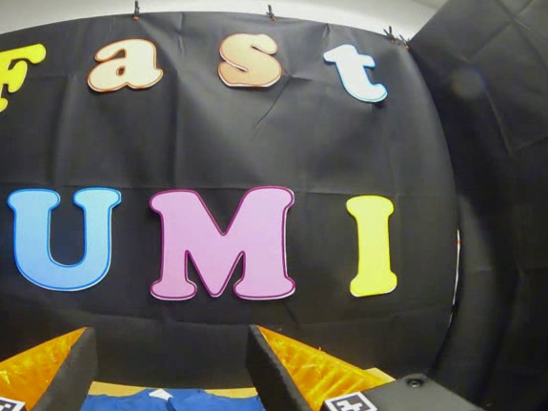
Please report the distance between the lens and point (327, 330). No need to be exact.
The camera is 80 cm from point (327, 330).
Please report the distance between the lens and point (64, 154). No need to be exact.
The camera is 69 cm from point (64, 154).
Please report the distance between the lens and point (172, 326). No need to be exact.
The camera is 71 cm from point (172, 326).
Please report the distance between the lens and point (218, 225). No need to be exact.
The camera is 78 cm from point (218, 225).
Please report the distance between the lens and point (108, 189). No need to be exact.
The camera is 72 cm from point (108, 189).
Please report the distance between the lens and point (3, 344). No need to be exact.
The camera is 55 cm from point (3, 344).
